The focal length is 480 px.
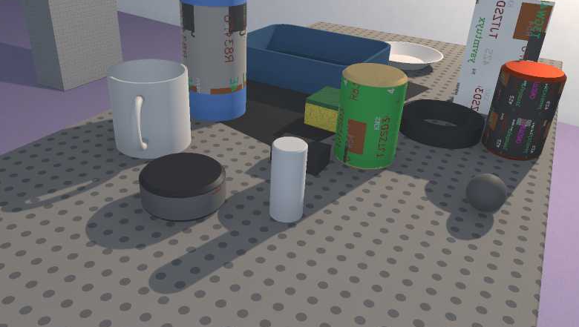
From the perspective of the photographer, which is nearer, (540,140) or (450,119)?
(540,140)

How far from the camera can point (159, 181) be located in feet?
1.51

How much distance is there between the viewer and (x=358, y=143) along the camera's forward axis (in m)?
0.56

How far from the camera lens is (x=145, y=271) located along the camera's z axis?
40.3 centimetres

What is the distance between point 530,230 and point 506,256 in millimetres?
57

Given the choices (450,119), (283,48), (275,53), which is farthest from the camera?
(283,48)

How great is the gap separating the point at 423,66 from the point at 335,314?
66.3 cm

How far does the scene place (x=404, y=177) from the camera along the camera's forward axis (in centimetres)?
56.3

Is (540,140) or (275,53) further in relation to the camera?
(275,53)

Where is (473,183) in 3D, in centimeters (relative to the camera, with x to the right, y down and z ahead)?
(18.8, 2.0, 49.6)

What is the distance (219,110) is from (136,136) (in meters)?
0.17

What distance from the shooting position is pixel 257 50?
2.619 ft

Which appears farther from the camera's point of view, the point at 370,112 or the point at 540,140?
the point at 540,140

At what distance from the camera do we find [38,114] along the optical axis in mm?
2423

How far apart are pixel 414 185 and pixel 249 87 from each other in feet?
1.16

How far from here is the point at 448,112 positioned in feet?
2.32

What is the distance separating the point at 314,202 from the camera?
0.51 m

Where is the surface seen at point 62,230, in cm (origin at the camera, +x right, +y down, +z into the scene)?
(-20.8, 6.2, 44.3)

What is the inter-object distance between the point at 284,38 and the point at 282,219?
0.59 metres

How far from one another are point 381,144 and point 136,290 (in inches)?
12.16

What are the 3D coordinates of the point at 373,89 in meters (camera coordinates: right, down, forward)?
(0.090, -0.080, 0.521)

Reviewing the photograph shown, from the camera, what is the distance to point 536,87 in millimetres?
566

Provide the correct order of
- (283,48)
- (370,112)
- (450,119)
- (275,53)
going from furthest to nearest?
(283,48)
(275,53)
(450,119)
(370,112)
